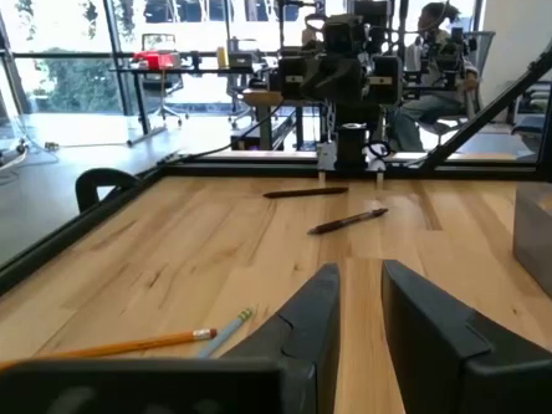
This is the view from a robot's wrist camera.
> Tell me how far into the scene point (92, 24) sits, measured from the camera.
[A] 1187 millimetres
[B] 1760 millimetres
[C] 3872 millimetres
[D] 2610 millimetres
C
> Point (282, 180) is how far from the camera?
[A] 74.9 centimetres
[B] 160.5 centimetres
A
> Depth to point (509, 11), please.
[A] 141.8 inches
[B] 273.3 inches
A
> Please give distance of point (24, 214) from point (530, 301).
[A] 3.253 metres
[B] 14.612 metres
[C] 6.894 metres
A
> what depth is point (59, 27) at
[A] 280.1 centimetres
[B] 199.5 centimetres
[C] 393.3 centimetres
C
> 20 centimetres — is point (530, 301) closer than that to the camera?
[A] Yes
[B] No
B
